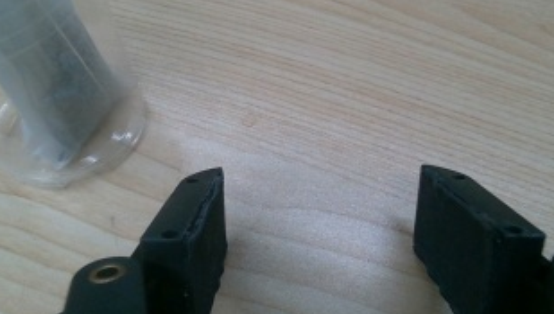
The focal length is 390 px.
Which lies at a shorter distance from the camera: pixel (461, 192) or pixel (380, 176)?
pixel (461, 192)
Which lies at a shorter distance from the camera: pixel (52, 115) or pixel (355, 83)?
pixel (52, 115)
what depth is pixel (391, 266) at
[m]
0.103
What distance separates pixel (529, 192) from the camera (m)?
0.113
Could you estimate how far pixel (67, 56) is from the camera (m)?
0.109
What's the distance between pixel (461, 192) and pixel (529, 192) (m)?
0.053
